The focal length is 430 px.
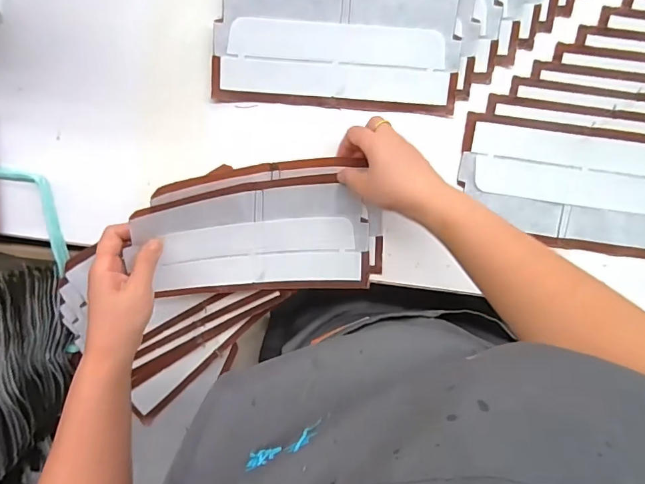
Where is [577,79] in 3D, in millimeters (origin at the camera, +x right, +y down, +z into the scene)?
(257, -165, 435)

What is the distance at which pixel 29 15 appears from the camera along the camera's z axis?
429mm

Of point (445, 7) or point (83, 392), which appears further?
point (445, 7)

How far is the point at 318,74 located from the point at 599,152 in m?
0.299

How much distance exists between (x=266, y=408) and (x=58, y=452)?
214 mm

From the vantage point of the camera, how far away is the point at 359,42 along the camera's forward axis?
0.425 metres

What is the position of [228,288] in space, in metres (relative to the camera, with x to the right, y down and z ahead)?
(-0.103, 0.050, 0.473)

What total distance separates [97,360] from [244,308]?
0.171m

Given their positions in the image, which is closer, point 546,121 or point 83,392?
point 83,392

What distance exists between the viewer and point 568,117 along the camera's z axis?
1.448 ft

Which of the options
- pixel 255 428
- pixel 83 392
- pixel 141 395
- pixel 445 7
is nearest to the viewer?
pixel 255 428

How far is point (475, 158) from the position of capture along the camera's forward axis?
0.452 m

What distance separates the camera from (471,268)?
0.342 m

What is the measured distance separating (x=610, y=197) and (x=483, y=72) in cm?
18.8

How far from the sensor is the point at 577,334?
0.285m

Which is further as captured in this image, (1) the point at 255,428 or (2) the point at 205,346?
(2) the point at 205,346

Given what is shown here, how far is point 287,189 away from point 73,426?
0.272 metres

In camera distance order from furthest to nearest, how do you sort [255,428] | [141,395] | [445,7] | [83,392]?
1. [141,395]
2. [445,7]
3. [83,392]
4. [255,428]

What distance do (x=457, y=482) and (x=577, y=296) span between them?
0.611ft

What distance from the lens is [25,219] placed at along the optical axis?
1.595 ft

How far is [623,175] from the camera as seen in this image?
45.1cm

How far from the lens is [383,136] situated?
0.400m

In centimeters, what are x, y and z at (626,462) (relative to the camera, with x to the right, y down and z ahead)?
(10.9, 7.9, 16.0)
